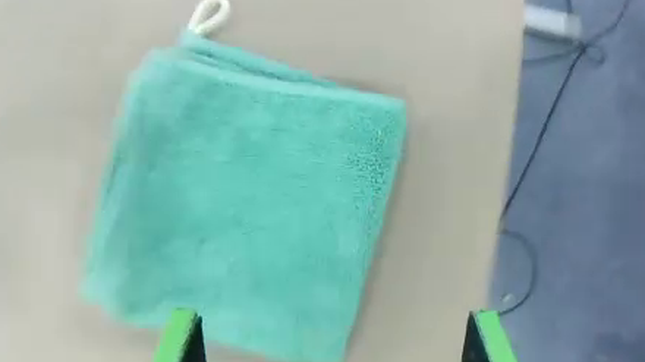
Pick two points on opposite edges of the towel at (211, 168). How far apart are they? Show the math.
Actual size ~ 17.4 cm
Endpoints: (114, 141), (383, 217)
Size in the image = sqrt((383 - 114)**2 + (217 - 141)**2) = 280 px
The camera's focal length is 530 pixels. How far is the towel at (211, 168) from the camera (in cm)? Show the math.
Distance = focal length * actual size / size in the image = 530 * 17.4 / 280 = 32.9 cm
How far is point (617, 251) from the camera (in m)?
1.262
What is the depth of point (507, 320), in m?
1.243
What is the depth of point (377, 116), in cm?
32.3
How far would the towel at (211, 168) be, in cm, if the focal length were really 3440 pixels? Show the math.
Distance = focal length * actual size / size in the image = 3440 * 17.4 / 280 = 213.8 cm
